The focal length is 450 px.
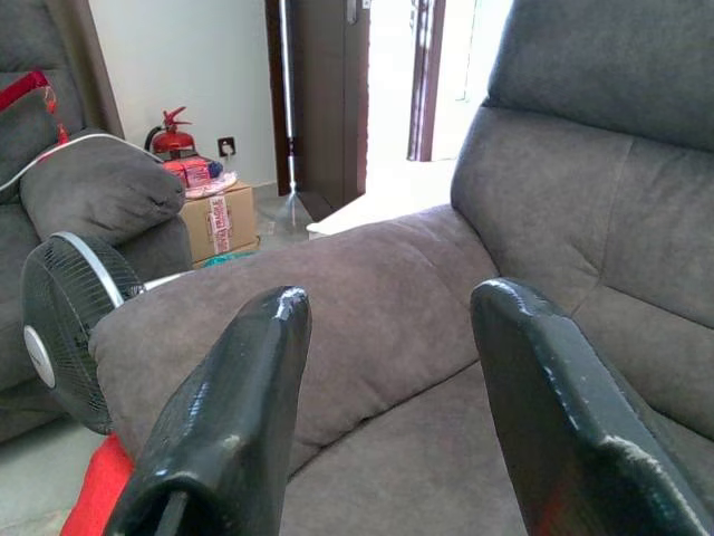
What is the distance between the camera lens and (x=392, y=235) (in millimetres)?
707

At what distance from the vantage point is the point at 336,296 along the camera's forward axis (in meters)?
0.567

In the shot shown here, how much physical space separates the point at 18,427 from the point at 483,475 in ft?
3.043

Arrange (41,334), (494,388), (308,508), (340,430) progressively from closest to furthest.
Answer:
(494,388) → (308,508) → (340,430) → (41,334)

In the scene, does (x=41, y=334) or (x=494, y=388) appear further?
(x=41, y=334)

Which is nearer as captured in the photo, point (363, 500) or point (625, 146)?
point (363, 500)

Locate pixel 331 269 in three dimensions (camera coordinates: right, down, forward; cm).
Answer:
(-3.2, 1.1, 60.1)

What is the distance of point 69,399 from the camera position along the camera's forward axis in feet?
2.310

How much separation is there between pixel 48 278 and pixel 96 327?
245mm

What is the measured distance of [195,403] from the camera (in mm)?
61

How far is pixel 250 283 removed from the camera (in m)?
0.555

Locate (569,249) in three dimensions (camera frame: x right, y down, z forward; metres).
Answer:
(0.300, -0.017, 0.630)

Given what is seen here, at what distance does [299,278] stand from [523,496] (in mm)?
505

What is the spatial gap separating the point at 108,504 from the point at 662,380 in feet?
2.113

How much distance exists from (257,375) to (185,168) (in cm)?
125.7

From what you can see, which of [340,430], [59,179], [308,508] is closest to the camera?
[308,508]

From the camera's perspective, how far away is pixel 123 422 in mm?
451

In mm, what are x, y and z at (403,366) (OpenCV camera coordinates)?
(60, 133, 572)

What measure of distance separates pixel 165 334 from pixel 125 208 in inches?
19.69

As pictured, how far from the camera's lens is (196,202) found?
118.6 centimetres

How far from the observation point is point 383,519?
0.434 meters

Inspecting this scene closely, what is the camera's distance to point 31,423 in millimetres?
922
